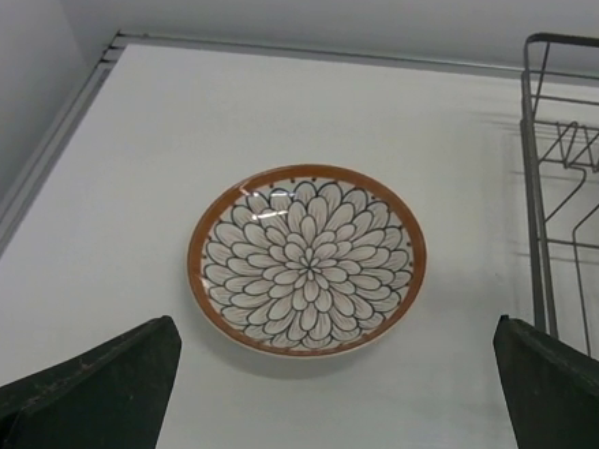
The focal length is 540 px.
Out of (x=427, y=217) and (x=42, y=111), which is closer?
(x=427, y=217)

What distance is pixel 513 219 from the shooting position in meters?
0.517

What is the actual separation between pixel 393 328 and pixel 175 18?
563 mm

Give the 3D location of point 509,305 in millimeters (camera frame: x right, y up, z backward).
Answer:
(187, -72, -455)

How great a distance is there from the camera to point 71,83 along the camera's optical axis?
2.675ft

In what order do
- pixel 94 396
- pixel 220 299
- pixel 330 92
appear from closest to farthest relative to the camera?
1. pixel 94 396
2. pixel 220 299
3. pixel 330 92

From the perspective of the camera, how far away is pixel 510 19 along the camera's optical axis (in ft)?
2.240

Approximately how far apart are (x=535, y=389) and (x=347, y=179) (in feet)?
1.355

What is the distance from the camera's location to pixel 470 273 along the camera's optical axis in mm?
479

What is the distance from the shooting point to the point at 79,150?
615 mm

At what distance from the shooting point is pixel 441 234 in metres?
0.510

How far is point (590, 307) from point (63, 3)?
762 millimetres

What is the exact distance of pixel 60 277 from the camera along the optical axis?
0.506 metres

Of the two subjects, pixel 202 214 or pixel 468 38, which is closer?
pixel 202 214

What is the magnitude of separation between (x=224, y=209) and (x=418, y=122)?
10.12 inches

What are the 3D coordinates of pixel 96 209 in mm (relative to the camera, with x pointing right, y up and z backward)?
(-200, 13, -557)

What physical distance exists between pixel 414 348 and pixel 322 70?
0.396 meters

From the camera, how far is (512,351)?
131 mm

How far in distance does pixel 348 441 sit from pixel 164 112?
434mm

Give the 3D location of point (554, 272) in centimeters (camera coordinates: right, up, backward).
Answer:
(23.7, -4.4, -47.2)

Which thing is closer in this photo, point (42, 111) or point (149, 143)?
point (149, 143)

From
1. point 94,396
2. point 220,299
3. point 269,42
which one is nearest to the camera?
point 94,396

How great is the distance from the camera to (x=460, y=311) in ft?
1.492
